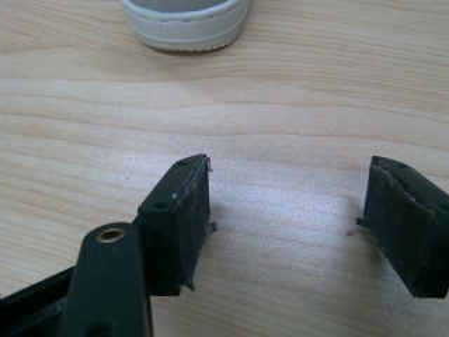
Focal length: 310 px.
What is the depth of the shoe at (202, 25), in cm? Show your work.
True span ≈ 5.0 cm
Opposite edges: (131, 25), (242, 25)
Span in pixels = 242 - 131 = 111 px
Distance = focal length * true span / span in pixels = 310 * 5.0 / 111 = 14.0 cm
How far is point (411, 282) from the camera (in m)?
0.070
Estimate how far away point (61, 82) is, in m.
0.138
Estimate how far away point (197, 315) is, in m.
0.092
